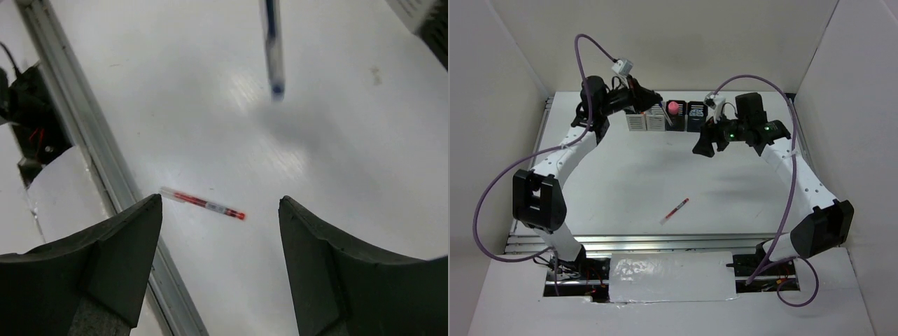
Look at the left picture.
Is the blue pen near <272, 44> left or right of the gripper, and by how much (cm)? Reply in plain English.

I need to move sideways to line up with the blue pen near <272, 44>, and the move is 6.7 cm right.

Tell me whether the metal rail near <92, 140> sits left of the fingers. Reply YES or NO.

YES.

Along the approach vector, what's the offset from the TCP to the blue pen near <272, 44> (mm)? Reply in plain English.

The approach-axis offset between the TCP and the blue pen near <272, 44> is 323 mm.

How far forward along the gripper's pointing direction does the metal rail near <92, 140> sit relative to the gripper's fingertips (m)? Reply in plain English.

To be level with the metal rail near <92, 140>, the gripper must still advance 0.268 m.

